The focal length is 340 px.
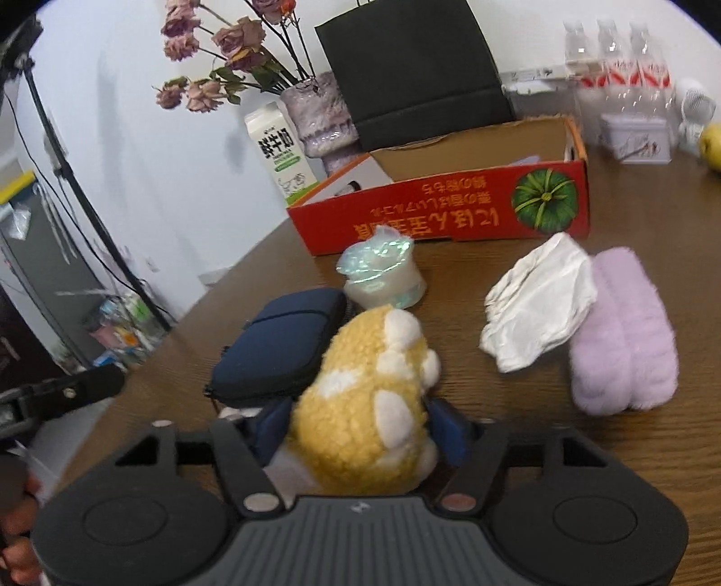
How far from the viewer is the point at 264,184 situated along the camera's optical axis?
2.665 ft

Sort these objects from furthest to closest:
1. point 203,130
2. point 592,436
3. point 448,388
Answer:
point 203,130, point 448,388, point 592,436

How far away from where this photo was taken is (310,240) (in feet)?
1.31

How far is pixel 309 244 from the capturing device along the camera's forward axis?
0.41 m

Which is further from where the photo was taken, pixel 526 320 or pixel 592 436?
pixel 526 320

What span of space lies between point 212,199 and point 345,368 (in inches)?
39.62

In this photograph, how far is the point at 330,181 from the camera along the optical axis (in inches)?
17.29

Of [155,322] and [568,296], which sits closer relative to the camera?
[568,296]

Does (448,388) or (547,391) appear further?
(448,388)

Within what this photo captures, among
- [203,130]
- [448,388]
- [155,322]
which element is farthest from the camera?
[155,322]

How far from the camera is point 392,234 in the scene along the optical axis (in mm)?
236

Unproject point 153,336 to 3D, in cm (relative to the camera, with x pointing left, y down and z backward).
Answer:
(113.4, 6.1, -157.9)

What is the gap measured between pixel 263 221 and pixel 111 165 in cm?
88.3

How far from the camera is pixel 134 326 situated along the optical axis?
1464 mm

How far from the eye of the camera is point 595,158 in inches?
13.76

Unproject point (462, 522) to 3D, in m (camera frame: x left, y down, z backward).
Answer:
(-0.018, 0.035, -0.050)

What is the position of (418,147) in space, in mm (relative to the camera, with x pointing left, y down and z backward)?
(-89, -278, -465)

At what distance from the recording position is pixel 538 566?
0.04 m

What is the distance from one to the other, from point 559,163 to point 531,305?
0.14m

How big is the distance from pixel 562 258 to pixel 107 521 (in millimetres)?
198

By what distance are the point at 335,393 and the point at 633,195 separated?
0.37 metres

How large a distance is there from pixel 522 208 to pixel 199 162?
94.8 centimetres

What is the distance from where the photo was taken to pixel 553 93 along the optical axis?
0.33 meters
